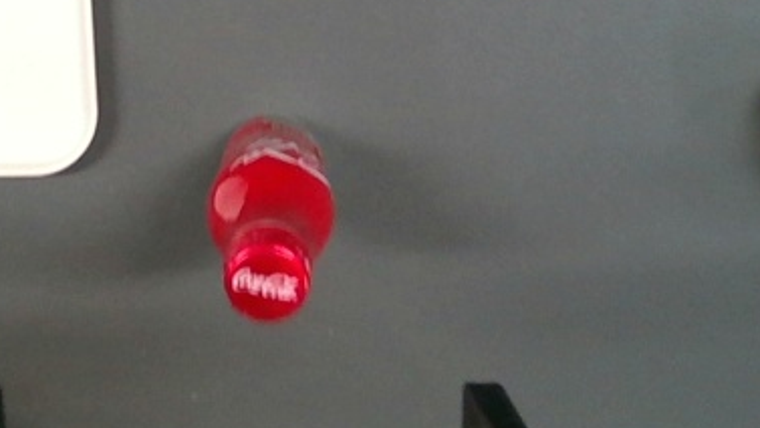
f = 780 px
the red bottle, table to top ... 18 centimeters.
